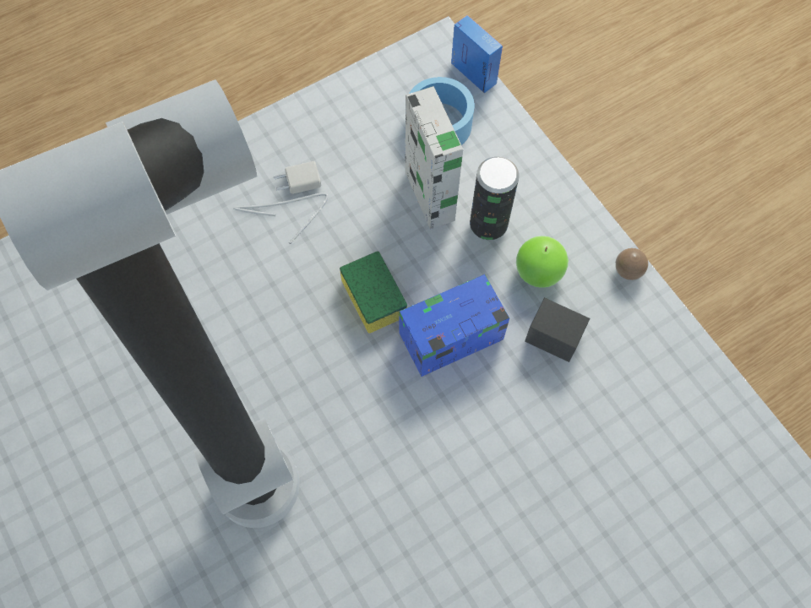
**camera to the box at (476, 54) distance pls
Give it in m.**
1.28 m.

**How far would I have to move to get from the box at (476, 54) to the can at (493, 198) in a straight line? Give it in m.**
About 0.27 m, straight-line.

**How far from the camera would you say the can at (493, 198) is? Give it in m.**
About 1.13 m.

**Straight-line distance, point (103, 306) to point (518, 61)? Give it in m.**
1.68 m

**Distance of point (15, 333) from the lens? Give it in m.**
Point (15, 333) sits about 1.18 m away.

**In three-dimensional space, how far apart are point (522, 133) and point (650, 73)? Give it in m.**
Around 0.95 m.

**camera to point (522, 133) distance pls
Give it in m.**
1.31 m or so.

